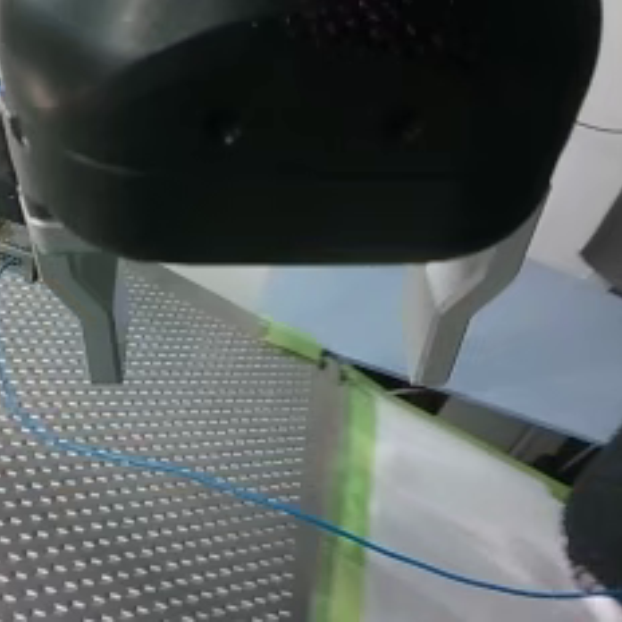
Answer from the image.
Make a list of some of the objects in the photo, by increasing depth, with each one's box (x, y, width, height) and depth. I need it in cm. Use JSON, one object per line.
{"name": "green tape", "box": [314, 383, 64, 239], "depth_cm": 65.8}
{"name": "green tape", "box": [263, 319, 61, 43], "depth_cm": 98.6}

